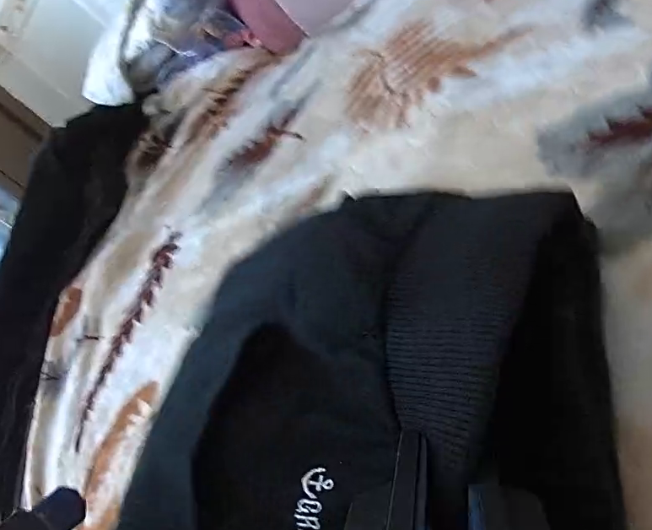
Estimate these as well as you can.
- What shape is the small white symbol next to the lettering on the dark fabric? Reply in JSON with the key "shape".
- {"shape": "anchor"}
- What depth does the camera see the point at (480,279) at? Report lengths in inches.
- 5.1 inches
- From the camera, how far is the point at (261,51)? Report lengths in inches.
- 29.1 inches
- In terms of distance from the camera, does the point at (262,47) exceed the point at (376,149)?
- yes
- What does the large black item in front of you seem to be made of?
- It seems to be made of soft knit fabric, with a ribbed band along part of it.
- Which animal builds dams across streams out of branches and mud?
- The beaver
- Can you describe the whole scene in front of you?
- I see a dark fabric garment with white lettering and a ribbed band, lying on a cream cover patterned with brown, grey and dark red leaves or feathers. Another black item lies along the left side, and some white and pink things are bunched together at the top. Dark gripper parts show along the bottom edge.
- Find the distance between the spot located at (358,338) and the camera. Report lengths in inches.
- 6.0 inches
